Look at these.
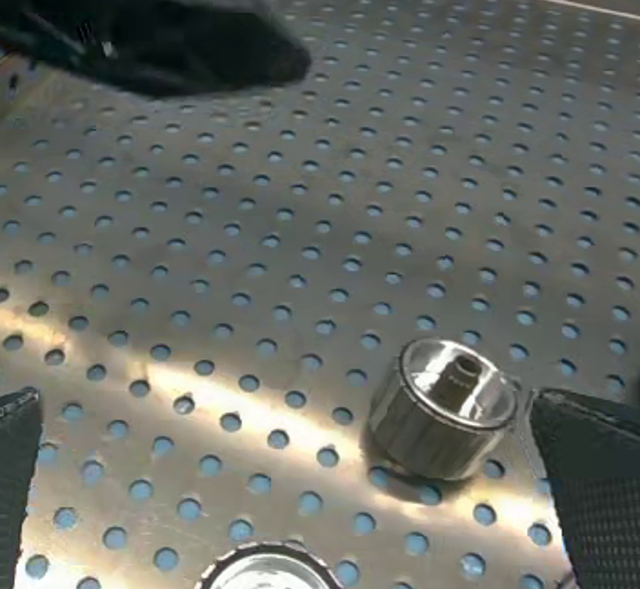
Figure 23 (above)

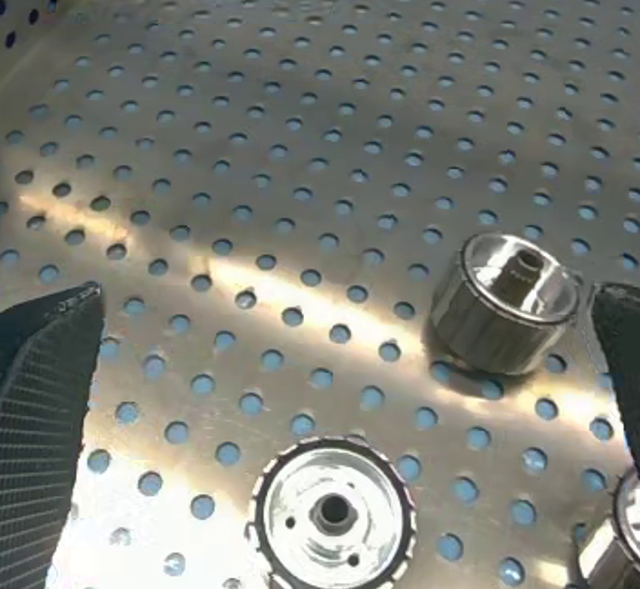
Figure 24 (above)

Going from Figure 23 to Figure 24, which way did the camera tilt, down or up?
down
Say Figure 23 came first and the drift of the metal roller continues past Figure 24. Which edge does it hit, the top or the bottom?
the top
